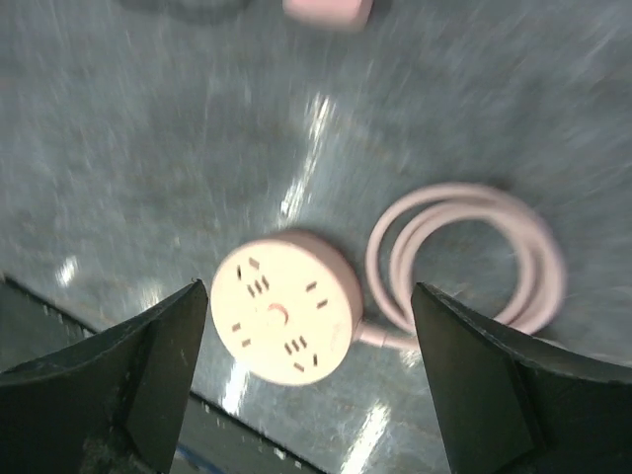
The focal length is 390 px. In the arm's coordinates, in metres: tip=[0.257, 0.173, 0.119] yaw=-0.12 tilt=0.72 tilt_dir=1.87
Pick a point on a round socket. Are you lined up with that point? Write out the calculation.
Round socket: pixel (286, 318)
Spot straight below the gripper: (367, 236)
Gap right in the image ~ -0.045 m
Gap up in the image ~ -0.052 m
Image right, in the arm's axes = (cos(yaw), sin(yaw)) = (cos(-0.12), sin(-0.12)) = (0.993, -0.120)
Image up, in the arm's axes = (-sin(yaw), cos(yaw)) = (0.120, 0.993)
Move = gap right * image right + gap up * image up = -0.045 * (0.993, -0.120) + (-0.052) * (0.120, 0.993) = (-0.051, -0.046) m
New position = tip + move = (0.257, 0.173) + (-0.051, -0.046) = (0.206, 0.127) m
Distance to move = sqrt((-0.051)**2 + (-0.046)**2) = 0.069 m
Lined up (within 0.02 m)? 0.069 >= 0.02, so no
